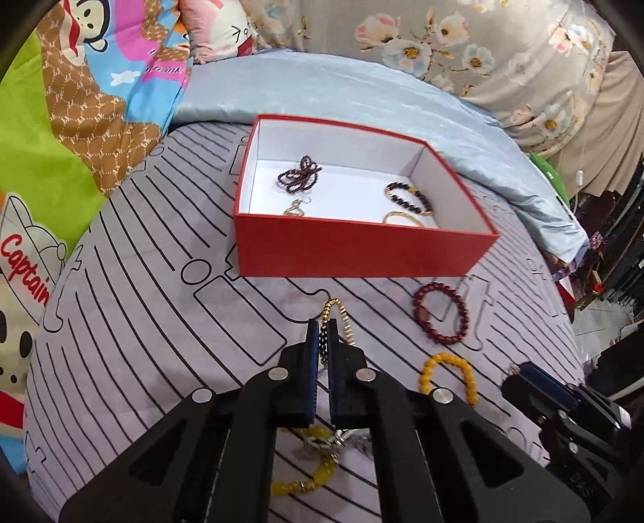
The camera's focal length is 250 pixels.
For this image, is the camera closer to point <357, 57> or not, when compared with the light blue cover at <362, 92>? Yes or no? No.
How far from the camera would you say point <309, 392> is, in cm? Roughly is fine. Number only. 7
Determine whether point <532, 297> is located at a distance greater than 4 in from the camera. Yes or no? Yes.
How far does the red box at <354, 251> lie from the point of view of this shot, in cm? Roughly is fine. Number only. 18
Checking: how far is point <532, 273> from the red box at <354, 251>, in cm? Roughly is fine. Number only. 31
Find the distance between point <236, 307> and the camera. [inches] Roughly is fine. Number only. 7
